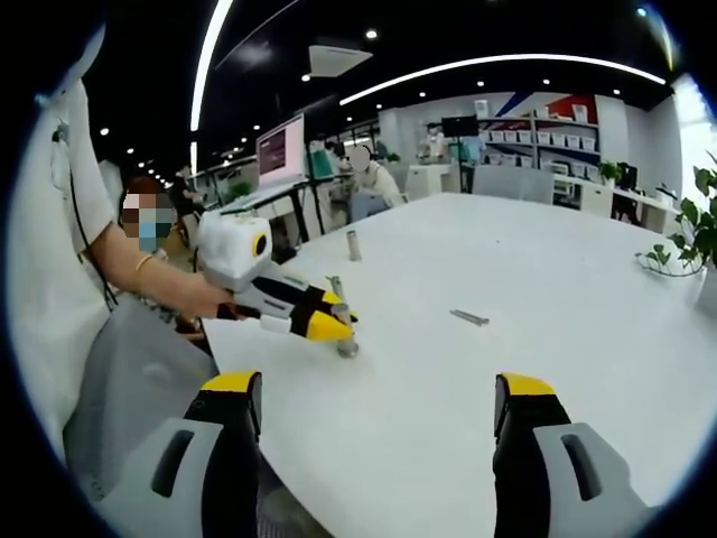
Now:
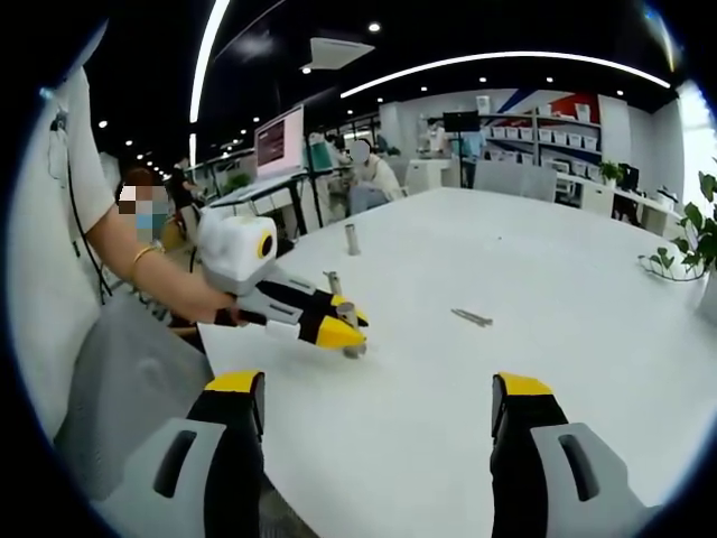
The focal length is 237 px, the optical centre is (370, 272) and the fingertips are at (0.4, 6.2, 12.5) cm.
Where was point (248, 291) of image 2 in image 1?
[244, 288]
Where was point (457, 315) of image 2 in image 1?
[454, 316]
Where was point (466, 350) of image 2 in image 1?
[463, 348]
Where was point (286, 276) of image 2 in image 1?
[280, 273]
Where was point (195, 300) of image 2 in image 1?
[195, 296]
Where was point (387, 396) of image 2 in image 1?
[384, 392]
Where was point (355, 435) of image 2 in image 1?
[354, 429]
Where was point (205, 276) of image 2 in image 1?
[205, 275]
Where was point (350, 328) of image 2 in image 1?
[341, 325]
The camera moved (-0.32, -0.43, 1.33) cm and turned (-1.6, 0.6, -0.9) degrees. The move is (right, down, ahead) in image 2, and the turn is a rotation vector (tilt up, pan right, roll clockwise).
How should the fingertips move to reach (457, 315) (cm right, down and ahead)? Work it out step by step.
Same point in image 1: (454, 316)
Lens distortion: small
With the camera's turn undone = (454, 316) rotated by (1.6, -0.6, 0.9) degrees = (450, 310)
Disparity in x = 450 - 457 = -7 px, too small to triangulate
Depth by eye ≈ 29.2 cm
Right of the camera ≈ 11.3 cm
Down from the camera ≈ 5.7 cm
From the fingertips = (right, down, depth) - fingertips = (11.3, 5.7, 29.2) - (0.4, 6.2, 12.5) = (10.9, -0.5, 16.7) cm
If I closed now, would that point be between the fingertips? no
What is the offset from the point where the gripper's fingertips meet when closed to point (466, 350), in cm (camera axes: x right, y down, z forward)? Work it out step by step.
Same point in image 1: (463, 348)
Lens distortion: small
With the camera's turn undone = (463, 348) rotated by (1.6, -0.6, 0.9) degrees = (458, 342)
Disparity in x = 458 - 466 = -8 px, too small to triangulate
Depth by eye ≈ 24.0 cm
Right of the camera ≈ 10.8 cm
Down from the camera ≈ 8.7 cm
From the fingertips = (right, down, depth) - fingertips = (10.8, 8.7, 24.0) - (0.4, 6.2, 12.5) = (10.4, 2.5, 11.5) cm
If I closed now, would that point be between the fingertips? no
